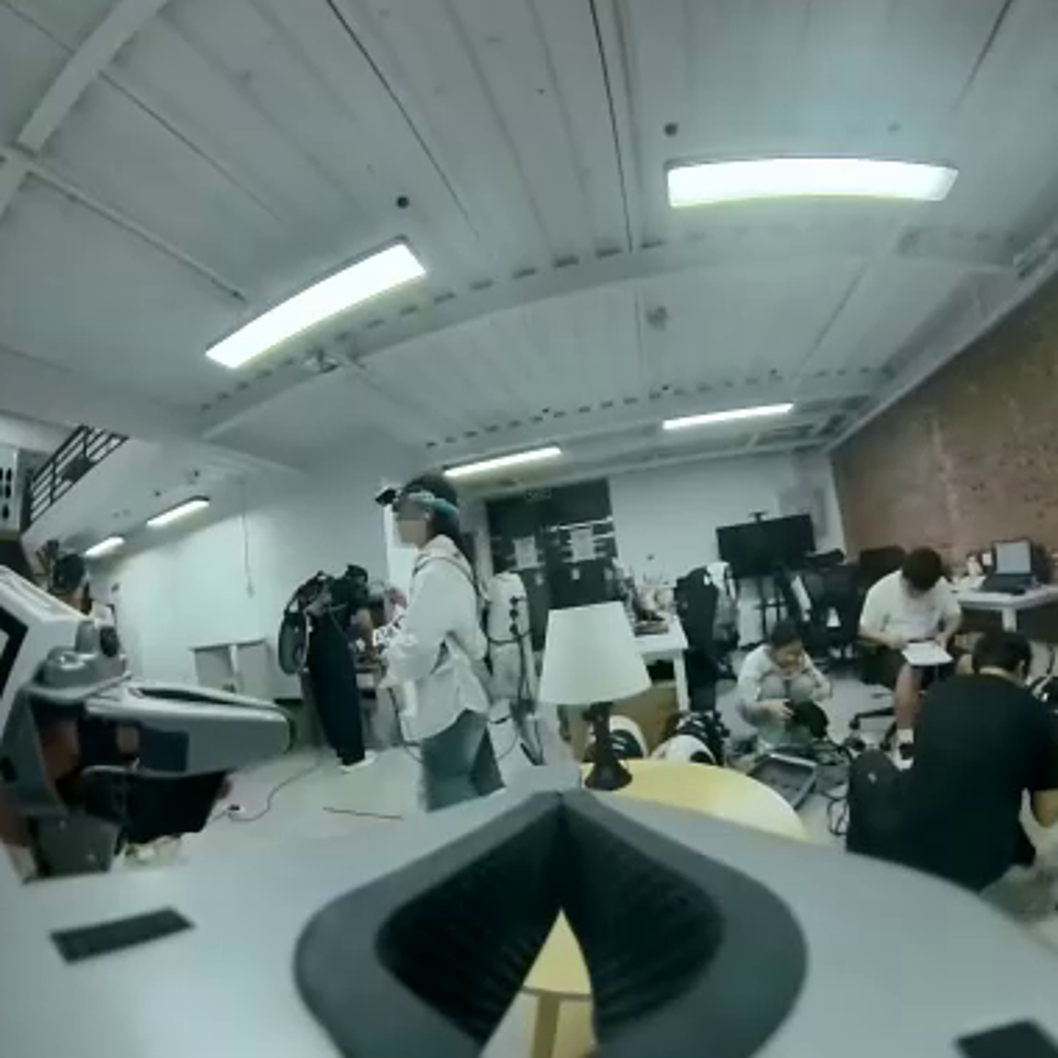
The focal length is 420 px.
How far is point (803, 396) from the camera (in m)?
3.768
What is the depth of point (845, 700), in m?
2.911
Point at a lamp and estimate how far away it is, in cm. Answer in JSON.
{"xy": [591, 669], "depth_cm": 74.0}
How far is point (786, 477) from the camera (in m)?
5.049
